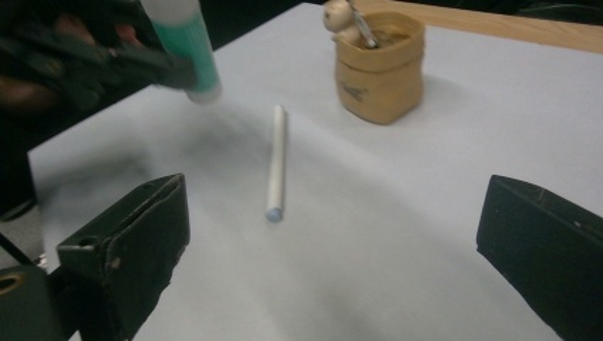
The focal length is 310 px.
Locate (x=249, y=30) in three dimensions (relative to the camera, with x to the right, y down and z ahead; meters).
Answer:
(-0.094, -0.255, 0.562)

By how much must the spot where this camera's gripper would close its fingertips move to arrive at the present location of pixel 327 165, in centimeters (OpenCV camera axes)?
(1.5, -1.1, 16.1)

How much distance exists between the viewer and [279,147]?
29.2cm

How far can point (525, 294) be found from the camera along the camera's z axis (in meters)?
0.074

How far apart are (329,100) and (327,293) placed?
21.3 centimetres

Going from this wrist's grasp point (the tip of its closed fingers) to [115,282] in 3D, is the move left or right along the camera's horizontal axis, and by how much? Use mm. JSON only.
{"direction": "left", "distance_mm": 45}

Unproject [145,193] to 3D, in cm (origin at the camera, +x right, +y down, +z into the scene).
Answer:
(-3.8, 0.6, 7.6)

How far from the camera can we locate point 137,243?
0.217 ft

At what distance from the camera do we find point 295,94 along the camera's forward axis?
0.364 m

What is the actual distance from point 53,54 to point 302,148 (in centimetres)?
19.3

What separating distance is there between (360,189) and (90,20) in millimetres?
218

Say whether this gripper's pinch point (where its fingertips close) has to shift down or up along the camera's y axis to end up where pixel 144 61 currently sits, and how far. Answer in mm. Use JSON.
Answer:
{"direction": "up", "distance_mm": 65}

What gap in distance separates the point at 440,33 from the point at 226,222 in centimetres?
34.6

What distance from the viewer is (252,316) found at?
0.197 meters

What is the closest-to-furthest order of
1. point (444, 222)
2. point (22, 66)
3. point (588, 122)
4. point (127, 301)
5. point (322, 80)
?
point (127, 301) → point (22, 66) → point (444, 222) → point (588, 122) → point (322, 80)

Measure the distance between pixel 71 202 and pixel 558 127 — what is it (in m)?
0.455

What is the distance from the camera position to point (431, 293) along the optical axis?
182 mm

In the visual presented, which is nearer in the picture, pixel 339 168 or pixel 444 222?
pixel 444 222

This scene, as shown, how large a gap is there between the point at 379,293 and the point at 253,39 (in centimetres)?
44.9

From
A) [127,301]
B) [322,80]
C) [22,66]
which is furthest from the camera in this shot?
[322,80]

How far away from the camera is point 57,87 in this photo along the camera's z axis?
16.3 centimetres

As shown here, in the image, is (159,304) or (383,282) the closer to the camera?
(383,282)

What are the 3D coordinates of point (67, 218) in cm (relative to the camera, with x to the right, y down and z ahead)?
(-23.2, 4.8, 30.5)

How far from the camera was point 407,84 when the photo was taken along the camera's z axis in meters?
0.266

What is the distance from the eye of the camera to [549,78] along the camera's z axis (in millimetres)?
285

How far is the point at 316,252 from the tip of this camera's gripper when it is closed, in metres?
0.117

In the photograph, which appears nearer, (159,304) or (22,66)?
(22,66)
